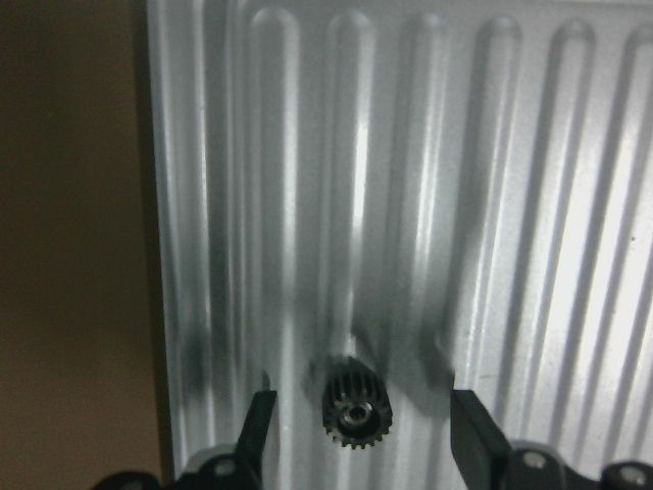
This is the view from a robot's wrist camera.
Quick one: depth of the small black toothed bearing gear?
148 millimeters

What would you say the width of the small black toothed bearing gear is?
20 millimeters

